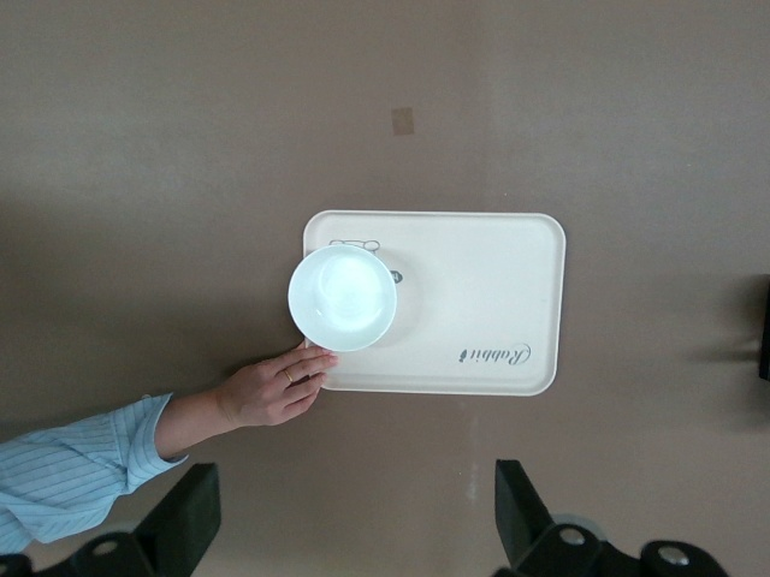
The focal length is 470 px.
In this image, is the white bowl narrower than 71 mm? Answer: No
